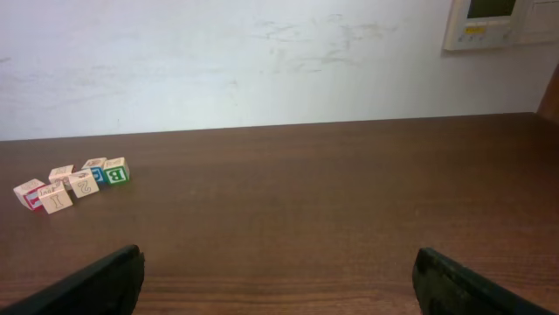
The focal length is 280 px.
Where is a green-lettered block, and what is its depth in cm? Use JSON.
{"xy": [115, 170], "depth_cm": 44.9}
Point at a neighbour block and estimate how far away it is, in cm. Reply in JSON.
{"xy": [26, 191], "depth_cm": 39.7}
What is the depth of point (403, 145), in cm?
51.8
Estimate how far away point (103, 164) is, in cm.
45.6
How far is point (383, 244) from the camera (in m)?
0.318
